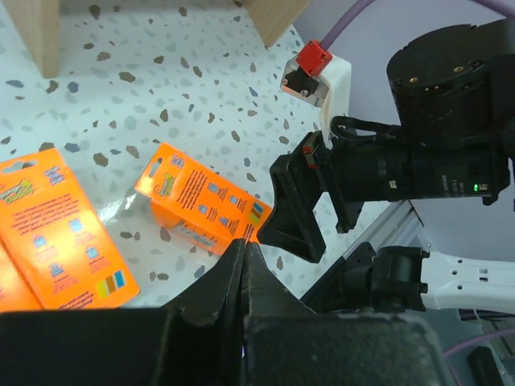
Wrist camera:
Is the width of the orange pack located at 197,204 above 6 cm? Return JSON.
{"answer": true}
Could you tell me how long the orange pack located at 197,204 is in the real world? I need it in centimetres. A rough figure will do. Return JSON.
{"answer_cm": 15}
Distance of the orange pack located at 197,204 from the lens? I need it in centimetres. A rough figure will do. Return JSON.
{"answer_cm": 36}
